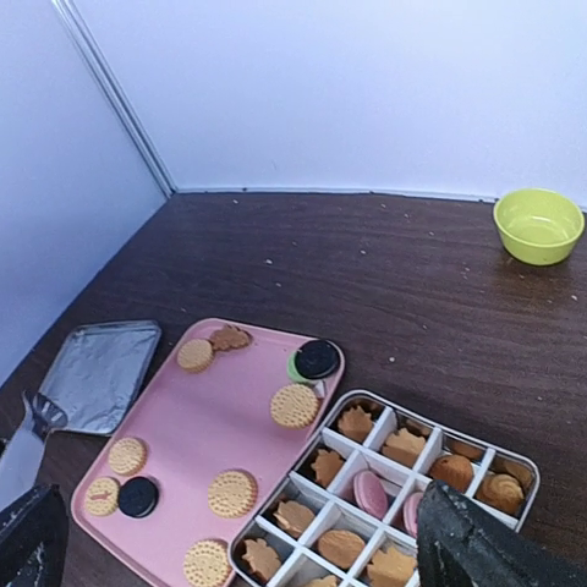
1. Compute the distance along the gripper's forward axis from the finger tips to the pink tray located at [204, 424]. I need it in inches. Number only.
11.0
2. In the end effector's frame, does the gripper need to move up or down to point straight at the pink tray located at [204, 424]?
down
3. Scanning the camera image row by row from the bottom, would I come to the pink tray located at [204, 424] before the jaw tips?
no
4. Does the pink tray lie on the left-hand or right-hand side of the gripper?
left
